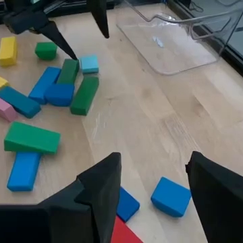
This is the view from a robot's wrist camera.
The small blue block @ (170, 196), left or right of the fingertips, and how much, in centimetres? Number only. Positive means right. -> 2.6
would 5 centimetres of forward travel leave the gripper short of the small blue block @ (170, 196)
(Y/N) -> Y
